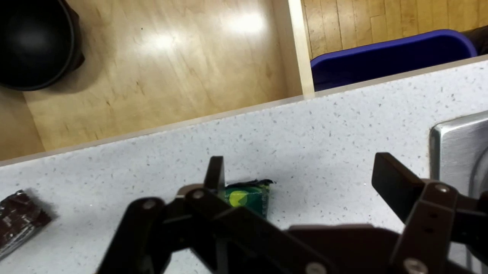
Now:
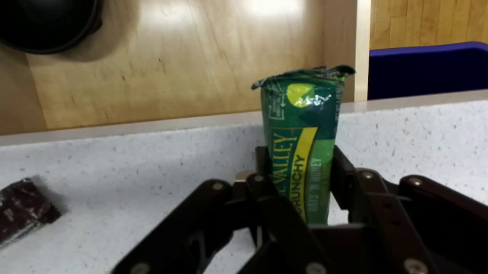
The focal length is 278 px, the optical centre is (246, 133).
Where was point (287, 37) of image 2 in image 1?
[247, 48]
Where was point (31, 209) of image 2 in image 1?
[24, 215]
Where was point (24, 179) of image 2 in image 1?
[18, 192]
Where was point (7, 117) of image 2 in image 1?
[10, 148]
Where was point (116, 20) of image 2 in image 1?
[96, 54]
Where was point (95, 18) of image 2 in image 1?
[74, 56]
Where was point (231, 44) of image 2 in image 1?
[198, 61]
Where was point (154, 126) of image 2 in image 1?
[123, 136]
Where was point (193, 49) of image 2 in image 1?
[165, 70]
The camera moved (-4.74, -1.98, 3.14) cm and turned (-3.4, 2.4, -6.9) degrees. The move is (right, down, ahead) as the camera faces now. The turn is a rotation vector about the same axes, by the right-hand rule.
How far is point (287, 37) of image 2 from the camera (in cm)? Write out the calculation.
Same point in image 1: (247, 48)
Lens distortion: small
Corrected for the turn = (247, 48) rotated by (3.4, -2.4, 6.9) degrees = (247, 30)
Parallax in x = 247 - 287 = -40 px
Pixels from centre = 247 - 246 = 1 px
Depth = (focal length × move right - pixels from centre × move ahead) / parallax = (278 × (-4.74) - 1 × 3.14) / (-40) = (-1317.72 - 3.14) / (-40) = -1320.86 / (-40) = 33.0 cm
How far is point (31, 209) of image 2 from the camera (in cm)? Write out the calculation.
Same point in image 1: (24, 215)
Lens distortion: small
Corrected for the turn = (24, 215) rotated by (3.4, -2.4, 6.9) degrees = (0, 172)
Parallax in y = 172 - 209 = -37 px
Pixels from centre = 172 - 133 = 39 px
Depth = (focal length × move down - pixels from centre × move ahead) / parallax = (278 × (-1.98) - 39 × 3.14) / (-37) = (-550.44 - 122.46) / (-37) = -672.9 / (-37) = 18.2 cm
